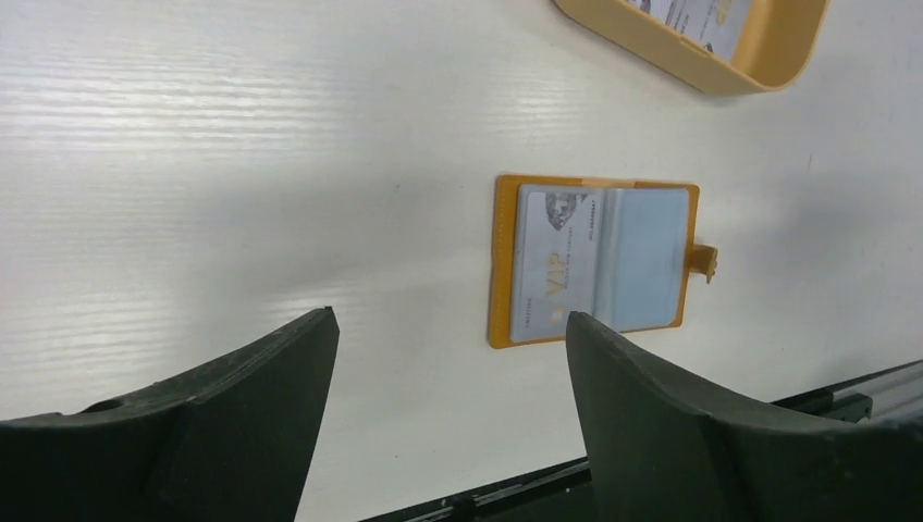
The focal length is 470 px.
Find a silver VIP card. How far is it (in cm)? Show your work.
Location: (558, 216)
Endpoints: (551, 336), (561, 186)
Span in the image = √((561 - 551)² + (336 - 186)²) = 150 px
Actual span ≈ 9.3 cm
Distance from the camera = focal length × actual span / span in the image = 470 × 9.3 / 150 = 29.1 cm
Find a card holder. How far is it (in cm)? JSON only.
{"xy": [598, 255], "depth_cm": 30.0}
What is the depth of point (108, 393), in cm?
21.1
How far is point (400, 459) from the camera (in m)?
0.28
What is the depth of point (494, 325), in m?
0.28
